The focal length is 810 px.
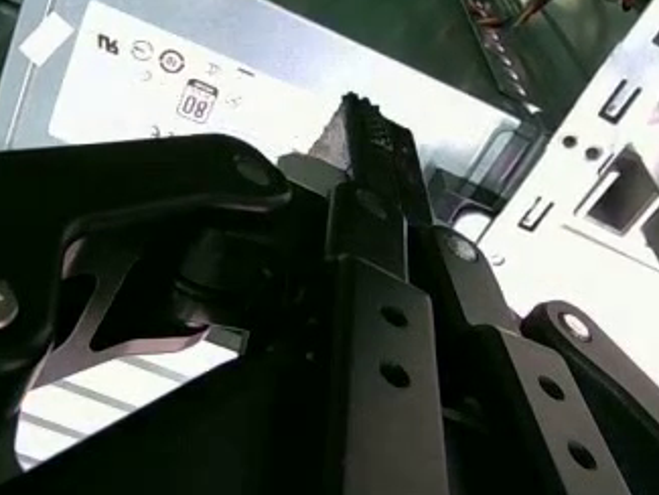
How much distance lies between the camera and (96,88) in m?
0.215

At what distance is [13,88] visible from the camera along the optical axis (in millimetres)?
215

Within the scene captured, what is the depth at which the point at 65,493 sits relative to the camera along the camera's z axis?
0.067 metres

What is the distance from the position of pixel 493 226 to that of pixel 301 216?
0.114 metres

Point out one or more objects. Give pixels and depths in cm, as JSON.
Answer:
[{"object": "power supply", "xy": [248, 7], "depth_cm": 20.2}]

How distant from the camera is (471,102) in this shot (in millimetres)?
217

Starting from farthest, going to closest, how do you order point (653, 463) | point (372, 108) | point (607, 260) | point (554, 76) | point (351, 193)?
point (607, 260) > point (554, 76) > point (372, 108) > point (351, 193) > point (653, 463)

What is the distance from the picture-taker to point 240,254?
113 mm

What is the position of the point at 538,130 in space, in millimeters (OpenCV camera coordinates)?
(57, -32, 220)

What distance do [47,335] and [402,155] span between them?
0.091 metres

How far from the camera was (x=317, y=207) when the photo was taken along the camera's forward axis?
0.126 metres

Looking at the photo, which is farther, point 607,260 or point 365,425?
point 607,260

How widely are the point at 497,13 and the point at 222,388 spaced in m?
0.228

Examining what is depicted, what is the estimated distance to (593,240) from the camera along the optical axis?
1.428ft

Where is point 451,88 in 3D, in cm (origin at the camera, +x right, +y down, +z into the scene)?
(3.3, -4.3, 21.5)

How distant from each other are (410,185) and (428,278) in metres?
0.029

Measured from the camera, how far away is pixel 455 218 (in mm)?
225

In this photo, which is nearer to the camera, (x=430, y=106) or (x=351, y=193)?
(x=351, y=193)
